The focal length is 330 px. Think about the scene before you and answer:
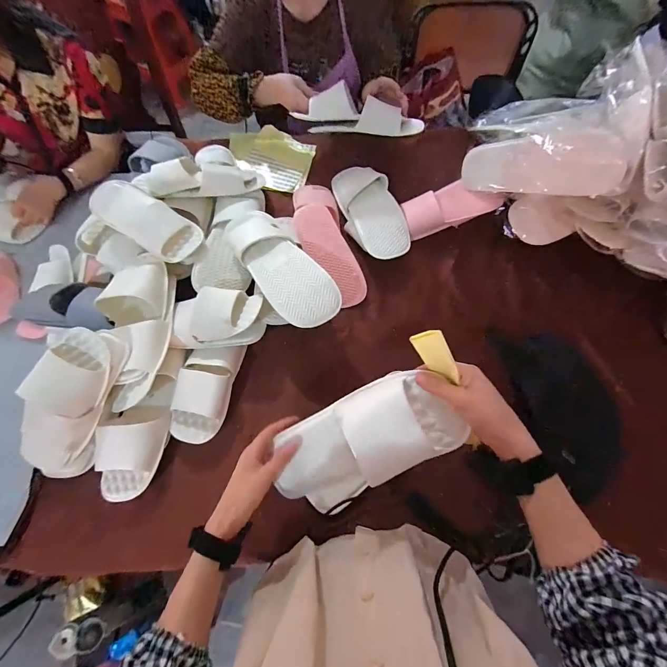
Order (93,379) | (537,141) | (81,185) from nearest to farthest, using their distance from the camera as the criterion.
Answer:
(93,379) < (537,141) < (81,185)

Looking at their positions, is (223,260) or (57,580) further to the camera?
(57,580)

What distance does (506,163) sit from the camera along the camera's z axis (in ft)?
2.186

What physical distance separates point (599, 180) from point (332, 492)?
2.336ft

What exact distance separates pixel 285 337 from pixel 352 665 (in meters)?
0.493

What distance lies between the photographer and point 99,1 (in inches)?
41.66

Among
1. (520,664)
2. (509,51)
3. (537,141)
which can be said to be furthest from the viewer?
(509,51)

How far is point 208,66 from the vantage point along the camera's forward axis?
798mm

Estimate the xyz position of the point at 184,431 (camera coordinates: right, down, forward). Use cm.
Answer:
(-25.7, 16.9, 57.1)

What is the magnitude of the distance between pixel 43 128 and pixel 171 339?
83.6cm

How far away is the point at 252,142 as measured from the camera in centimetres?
89.6

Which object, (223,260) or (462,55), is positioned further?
(462,55)

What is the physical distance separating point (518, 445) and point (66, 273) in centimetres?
93.1

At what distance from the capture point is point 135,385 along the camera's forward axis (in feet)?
1.849

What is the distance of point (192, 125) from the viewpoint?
6.613 feet

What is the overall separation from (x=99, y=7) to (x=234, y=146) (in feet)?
2.456

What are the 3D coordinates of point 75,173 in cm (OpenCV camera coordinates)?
(-73.3, -45.5, 94.1)

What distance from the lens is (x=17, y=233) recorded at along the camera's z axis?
35.49 inches

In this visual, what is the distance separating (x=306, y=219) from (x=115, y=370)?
1.485 feet

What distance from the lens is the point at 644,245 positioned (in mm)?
608

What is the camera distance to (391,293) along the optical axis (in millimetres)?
698

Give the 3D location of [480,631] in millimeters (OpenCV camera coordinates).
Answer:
(122, 248, 275)

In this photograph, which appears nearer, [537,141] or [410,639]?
[410,639]
